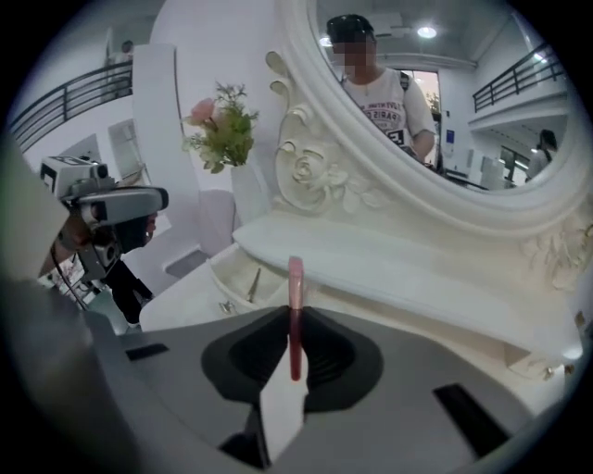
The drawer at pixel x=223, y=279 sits 24.3 cm from the camera.
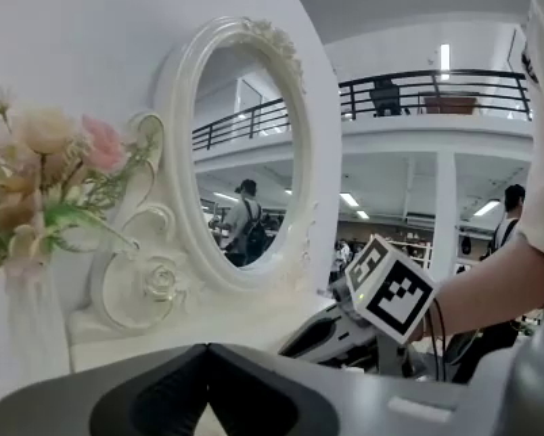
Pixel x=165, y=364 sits 6.3 cm from the camera.
